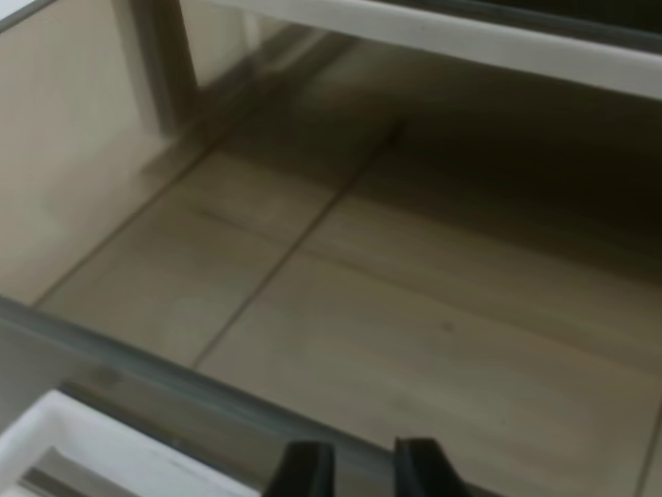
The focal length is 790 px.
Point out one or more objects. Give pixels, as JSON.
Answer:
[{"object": "drawer floor", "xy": [445, 316]}, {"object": "handle", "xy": [9, 488]}]

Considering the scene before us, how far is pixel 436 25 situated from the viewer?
0.748ft

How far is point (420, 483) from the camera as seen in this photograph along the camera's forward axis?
9.9 centimetres

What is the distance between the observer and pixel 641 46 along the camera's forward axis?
20.5 cm

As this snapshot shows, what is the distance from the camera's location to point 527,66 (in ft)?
0.72

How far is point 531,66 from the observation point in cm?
21.9

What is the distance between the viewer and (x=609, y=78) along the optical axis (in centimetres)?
20.9
